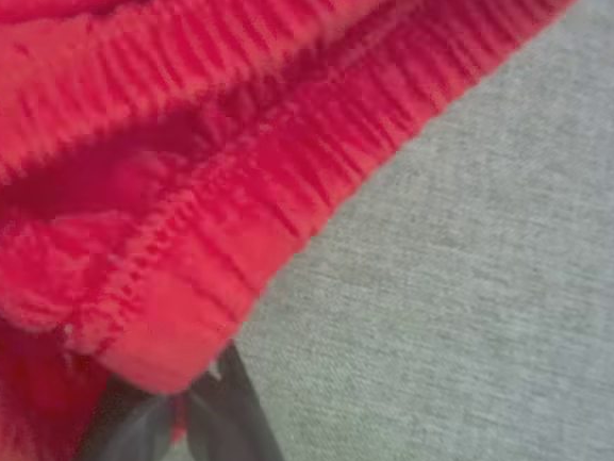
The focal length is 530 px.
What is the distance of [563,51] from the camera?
0.448ft

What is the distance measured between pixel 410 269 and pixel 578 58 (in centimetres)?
6.1

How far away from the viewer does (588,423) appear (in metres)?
0.127

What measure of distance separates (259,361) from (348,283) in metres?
0.025

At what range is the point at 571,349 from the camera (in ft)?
0.419

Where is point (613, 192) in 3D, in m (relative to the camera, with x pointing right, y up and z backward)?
(0.064, 0.008, -0.134)

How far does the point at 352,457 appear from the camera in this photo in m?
0.116

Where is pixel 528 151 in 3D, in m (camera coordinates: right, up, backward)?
(0.046, 0.017, -0.131)

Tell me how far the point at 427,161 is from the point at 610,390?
6.1 centimetres

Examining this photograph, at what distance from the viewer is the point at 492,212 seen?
0.419 ft

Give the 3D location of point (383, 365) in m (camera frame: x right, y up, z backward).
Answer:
(0.016, -0.029, -0.119)

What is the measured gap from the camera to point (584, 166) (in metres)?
0.133

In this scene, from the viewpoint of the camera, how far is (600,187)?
13.3 centimetres

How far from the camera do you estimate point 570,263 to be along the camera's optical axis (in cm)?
13.0

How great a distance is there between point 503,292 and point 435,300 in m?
0.014

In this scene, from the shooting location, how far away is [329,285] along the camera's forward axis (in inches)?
4.67
